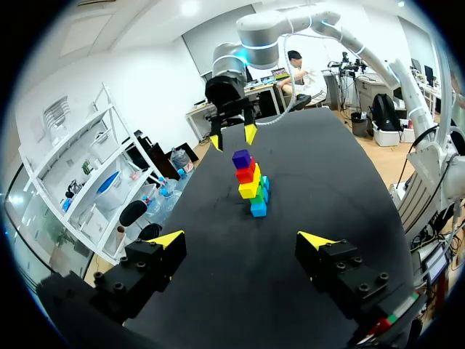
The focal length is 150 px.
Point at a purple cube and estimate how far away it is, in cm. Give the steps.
Pixel: (241, 158)
Opposite edges: (241, 150), (241, 168)
Apparent span = 168 - 150 = 18 px
Real span ≈ 3.9 cm
Distance from the camera = focal length * real span / apparent span = 150 * 3.9 / 18 = 32.5 cm
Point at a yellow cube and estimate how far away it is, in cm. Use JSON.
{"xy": [248, 189], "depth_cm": 32.8}
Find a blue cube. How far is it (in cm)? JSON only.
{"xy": [257, 209], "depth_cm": 35.2}
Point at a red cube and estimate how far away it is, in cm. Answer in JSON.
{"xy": [244, 174], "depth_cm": 32.6}
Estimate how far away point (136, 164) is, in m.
1.712
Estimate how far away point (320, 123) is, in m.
0.600
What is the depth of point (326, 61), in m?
1.817
